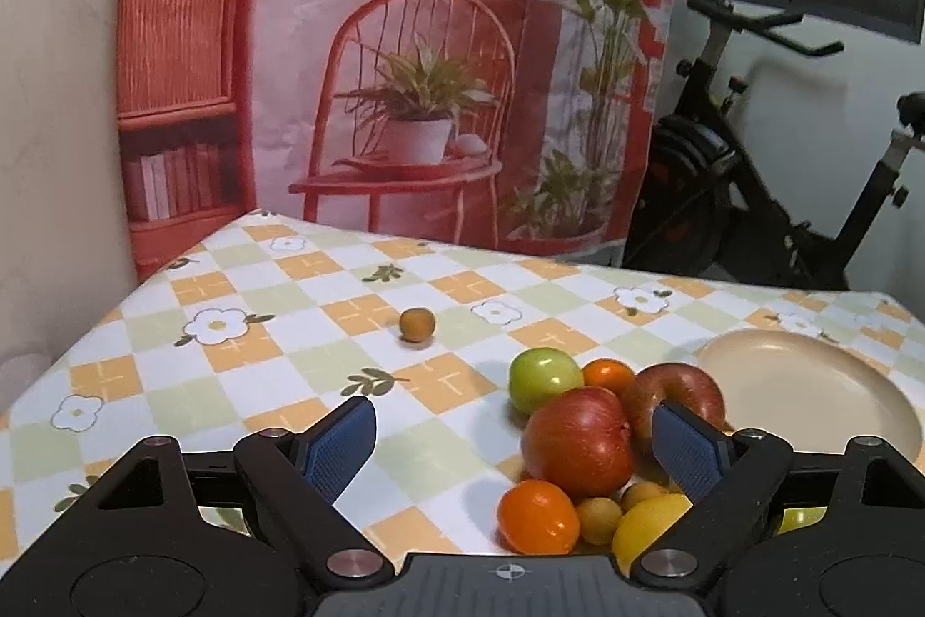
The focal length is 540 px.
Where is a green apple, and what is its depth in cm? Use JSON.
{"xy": [539, 380], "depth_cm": 32.4}
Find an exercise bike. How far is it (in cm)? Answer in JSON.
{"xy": [863, 211], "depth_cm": 106.4}
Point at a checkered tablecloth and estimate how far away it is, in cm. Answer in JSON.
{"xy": [236, 339], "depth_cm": 37.0}
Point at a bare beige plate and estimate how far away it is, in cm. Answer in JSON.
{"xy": [808, 390], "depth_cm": 38.8}
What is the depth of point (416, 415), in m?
0.330
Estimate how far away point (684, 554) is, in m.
0.061
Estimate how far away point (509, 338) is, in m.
0.431
